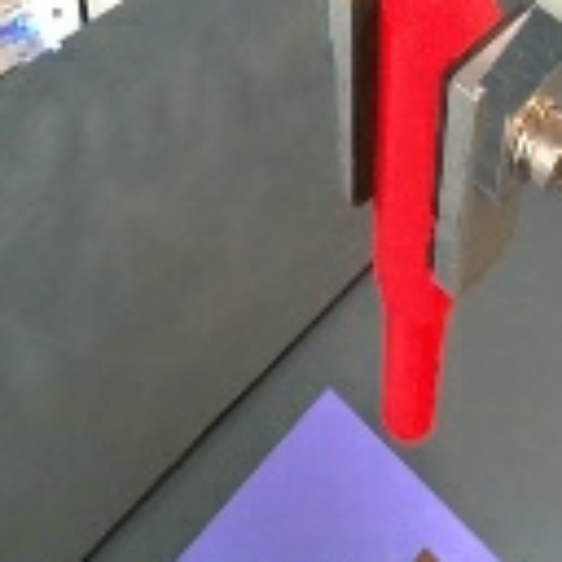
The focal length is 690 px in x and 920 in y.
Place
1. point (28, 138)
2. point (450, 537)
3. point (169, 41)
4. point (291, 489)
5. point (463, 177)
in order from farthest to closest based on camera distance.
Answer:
point (169, 41)
point (28, 138)
point (291, 489)
point (450, 537)
point (463, 177)

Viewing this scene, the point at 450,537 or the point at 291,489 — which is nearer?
the point at 450,537

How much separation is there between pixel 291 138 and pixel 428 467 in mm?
204

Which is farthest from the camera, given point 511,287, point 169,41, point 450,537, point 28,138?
point 511,287

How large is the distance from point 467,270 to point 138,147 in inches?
14.19

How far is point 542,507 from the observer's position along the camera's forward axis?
1.386 feet

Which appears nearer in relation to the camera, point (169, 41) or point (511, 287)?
point (169, 41)

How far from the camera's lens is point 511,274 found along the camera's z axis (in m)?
0.526

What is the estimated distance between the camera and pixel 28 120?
1.440 feet

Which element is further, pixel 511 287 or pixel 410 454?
pixel 511 287

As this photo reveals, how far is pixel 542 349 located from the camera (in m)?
0.486

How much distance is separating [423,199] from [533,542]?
0.330m

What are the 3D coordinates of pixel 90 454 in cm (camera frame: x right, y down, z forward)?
(-11.8, 8.2, 44.4)

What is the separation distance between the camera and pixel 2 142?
1.419ft

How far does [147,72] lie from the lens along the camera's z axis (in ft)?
1.549

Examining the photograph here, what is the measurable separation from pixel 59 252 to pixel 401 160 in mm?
344

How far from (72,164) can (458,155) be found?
368 millimetres

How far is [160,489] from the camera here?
0.465 meters

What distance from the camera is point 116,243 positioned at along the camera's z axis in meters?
0.458

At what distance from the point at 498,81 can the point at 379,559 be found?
0.288 metres

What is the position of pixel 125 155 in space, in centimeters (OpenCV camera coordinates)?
(-9.8, -5.9, 46.3)

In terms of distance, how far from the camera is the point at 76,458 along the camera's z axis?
440 mm

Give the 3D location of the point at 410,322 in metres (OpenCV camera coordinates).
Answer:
(0.032, 0.008, 0.165)
